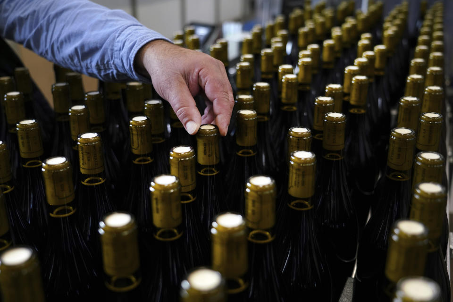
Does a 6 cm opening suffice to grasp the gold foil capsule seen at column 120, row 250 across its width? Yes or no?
yes
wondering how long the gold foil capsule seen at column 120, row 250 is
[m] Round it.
~0.06 m
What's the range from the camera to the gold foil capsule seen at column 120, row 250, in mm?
~440 mm
